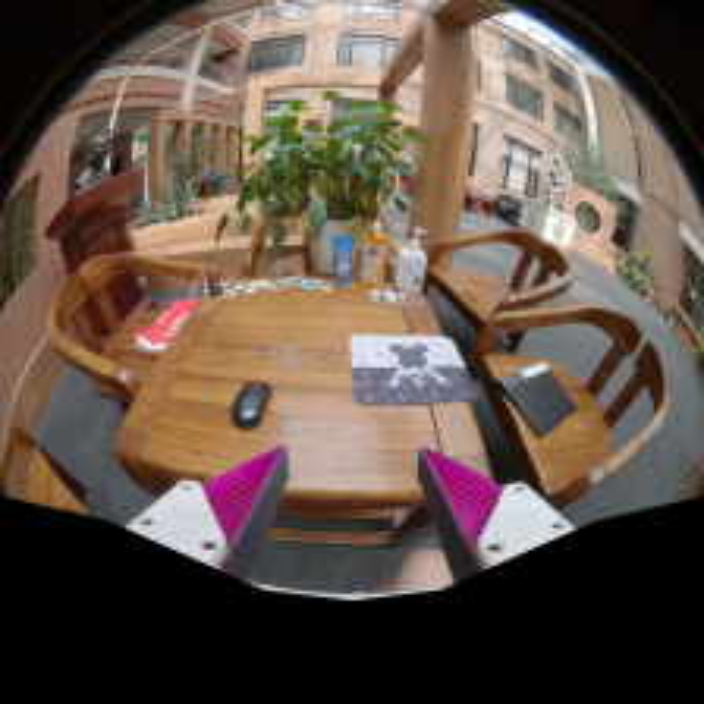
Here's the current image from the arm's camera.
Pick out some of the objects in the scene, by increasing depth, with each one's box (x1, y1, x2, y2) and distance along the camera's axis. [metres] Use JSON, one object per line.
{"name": "black computer mouse", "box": [233, 380, 273, 431], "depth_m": 0.434}
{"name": "gray mouse pad", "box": [349, 336, 478, 405], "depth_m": 0.558}
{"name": "black notebook", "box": [497, 361, 575, 437], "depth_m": 0.707}
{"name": "red and white bag", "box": [135, 299, 201, 355], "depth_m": 0.728}
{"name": "blue tube", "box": [333, 236, 355, 289], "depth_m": 0.750}
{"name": "white pump bottle", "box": [396, 226, 427, 292], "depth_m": 0.771}
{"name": "green potted plant", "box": [236, 101, 431, 273], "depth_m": 1.027}
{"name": "wooden chair", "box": [424, 229, 575, 333], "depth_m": 1.227}

